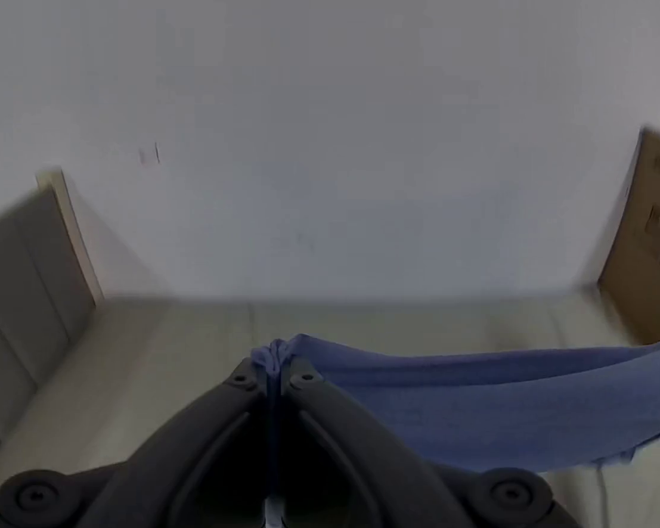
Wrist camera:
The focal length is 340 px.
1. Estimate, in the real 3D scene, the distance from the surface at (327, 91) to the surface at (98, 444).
76.8 centimetres
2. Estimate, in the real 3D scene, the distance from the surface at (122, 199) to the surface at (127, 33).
37.2 centimetres
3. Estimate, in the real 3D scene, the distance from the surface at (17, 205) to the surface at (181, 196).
37.1 centimetres
